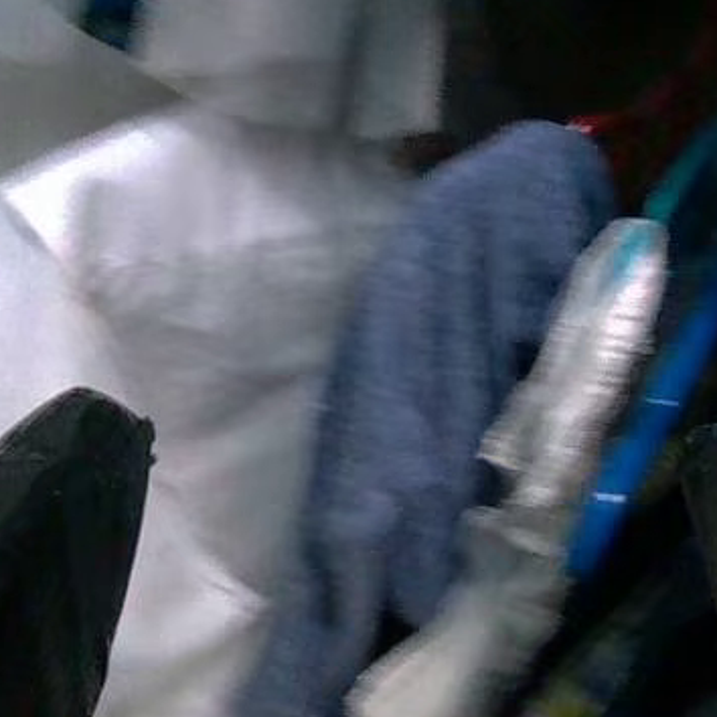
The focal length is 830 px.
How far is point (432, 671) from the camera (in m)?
0.260
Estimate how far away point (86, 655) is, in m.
0.082
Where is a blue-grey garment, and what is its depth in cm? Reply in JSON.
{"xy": [436, 369], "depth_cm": 21.5}
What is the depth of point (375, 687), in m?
0.268
